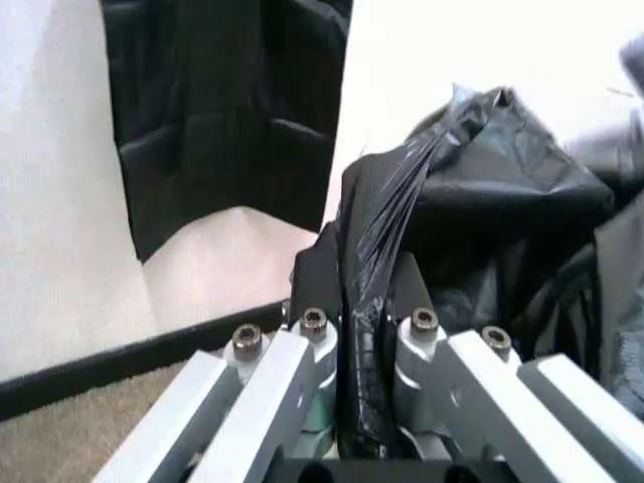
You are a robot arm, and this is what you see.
**which of the spot at pixel 459,185 and the spot at pixel 406,53 does the camera see from farther away
Return JSON.**
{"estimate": "spot at pixel 406,53"}

**How far away from the viewer does the spot at pixel 311,120 sit, in centimeters? Return JSON.**
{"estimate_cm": 44.0}

**Quick one: depth of the spot at pixel 334,31, in centimeters? Return JSON.**
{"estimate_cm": 38.3}

**I need to know which of the spot at pixel 98,396 and the spot at pixel 368,338 is farther from the camera. Return JSON.**
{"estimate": "spot at pixel 98,396"}

**Estimate the distance between the camera and the spot at pixel 105,350. Use centimeters. Return JSON.**
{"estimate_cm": 49.2}

**How far is the spot at pixel 459,185 from the spot at pixel 105,350, in centimeters? Return JSON.**
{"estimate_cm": 54.8}

**Measure how far the spot at pixel 368,338 and the spot at pixel 98,396 are from each other. Use centimeters. Return JSON.**
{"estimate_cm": 55.8}

**Checking: how far is the spot at pixel 334,31 from the spot at pixel 311,120, in centimeters? Return JSON.**
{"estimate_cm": 9.0}

